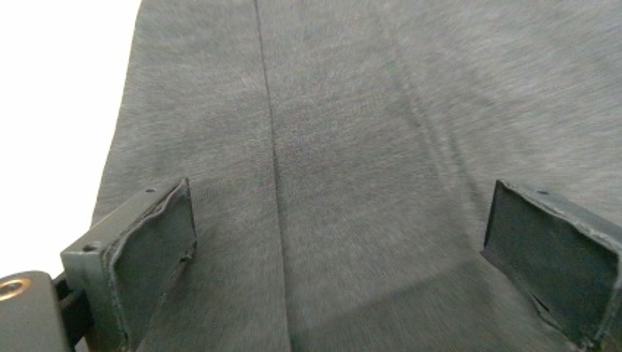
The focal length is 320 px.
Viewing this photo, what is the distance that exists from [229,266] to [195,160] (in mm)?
43

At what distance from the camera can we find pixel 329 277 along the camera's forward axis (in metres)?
0.098

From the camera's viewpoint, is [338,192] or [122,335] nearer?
[122,335]

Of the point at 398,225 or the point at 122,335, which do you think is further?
the point at 398,225

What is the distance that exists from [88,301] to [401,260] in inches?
3.19

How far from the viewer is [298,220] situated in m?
0.107

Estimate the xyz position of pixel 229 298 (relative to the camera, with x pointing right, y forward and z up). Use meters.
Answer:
(-0.024, 0.094, -0.036)

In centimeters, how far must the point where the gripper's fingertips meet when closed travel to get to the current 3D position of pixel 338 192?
0.2

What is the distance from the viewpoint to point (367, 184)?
0.384 ft

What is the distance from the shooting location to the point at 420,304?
3.67 inches

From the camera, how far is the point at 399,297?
0.310 feet

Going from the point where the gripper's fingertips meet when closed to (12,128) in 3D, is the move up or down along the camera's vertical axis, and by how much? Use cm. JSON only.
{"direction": "up", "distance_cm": 2.8}

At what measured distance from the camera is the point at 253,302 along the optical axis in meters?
0.094

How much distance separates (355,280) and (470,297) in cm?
3.4

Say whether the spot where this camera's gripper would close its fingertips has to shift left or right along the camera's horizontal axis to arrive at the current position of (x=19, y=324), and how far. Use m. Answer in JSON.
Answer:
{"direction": "left", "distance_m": 0.054}

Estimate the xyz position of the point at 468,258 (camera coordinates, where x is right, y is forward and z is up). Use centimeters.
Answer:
(4.9, 9.8, -2.6)

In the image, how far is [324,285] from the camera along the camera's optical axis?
97 millimetres

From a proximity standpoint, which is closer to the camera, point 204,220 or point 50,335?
point 50,335

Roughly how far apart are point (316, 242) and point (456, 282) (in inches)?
1.74

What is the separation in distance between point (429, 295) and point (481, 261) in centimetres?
2.0

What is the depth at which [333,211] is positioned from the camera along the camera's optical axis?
110 mm

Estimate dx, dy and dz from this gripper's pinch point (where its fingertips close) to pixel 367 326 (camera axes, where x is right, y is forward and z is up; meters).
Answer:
(0.007, -0.023, -0.036)

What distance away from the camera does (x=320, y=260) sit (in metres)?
0.100

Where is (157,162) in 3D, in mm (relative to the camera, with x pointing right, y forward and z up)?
(-57, 117, 5)
